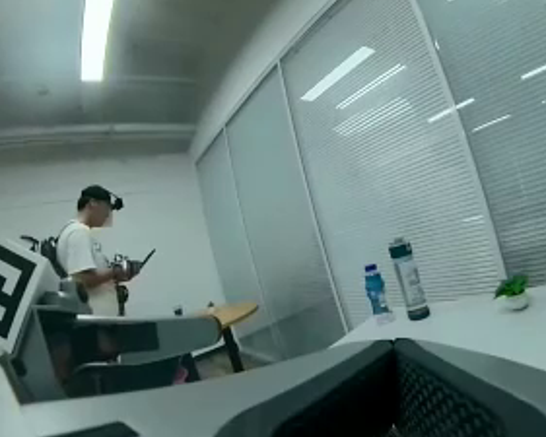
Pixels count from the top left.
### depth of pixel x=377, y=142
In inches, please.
approx. 54.3 inches

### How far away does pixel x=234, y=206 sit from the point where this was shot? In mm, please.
approx. 3140 millimeters

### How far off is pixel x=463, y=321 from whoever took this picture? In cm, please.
approx. 64.2 centimeters

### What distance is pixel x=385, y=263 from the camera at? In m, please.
approx. 1.456 meters

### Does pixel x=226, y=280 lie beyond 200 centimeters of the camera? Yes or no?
yes

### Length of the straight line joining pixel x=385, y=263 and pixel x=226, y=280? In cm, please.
approx. 264.6 centimeters

